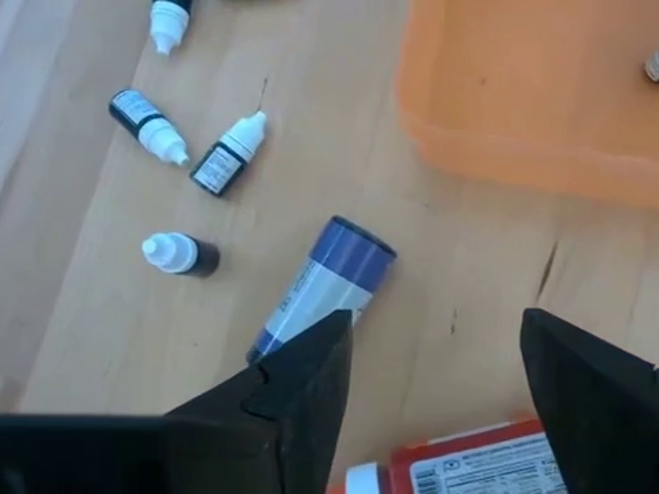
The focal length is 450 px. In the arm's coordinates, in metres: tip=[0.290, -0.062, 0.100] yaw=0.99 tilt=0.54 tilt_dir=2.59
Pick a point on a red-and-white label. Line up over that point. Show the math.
Red-and-white label: at (470, 465)
Where the gripper would land: (410, 332)
Gap right in the picture ≈ 0.022 m
Gap up in the picture ≈ -0.052 m
Picture right, in the arm's axes = (cos(yaw), sin(yaw)) = (cos(0.99), sin(0.99)) = (0.549, 0.836)
Picture up, in the arm's axes = (-sin(yaw), cos(yaw)) = (-0.836, 0.549)
Move = gap right × picture right + gap up × picture up = 0.022 × (0.549, 0.836) + (-0.052) × (-0.836, 0.549) = (0.056, -0.010) m
Goal = tip + move = (0.290, -0.062) + (0.056, -0.010) = (0.346, -0.072) m
Distance to move = √(0.056² + (-0.010)²) = 0.057 m
Lined up before moving (within 0.02 m)? 0.057 ≥ 0.02, so no
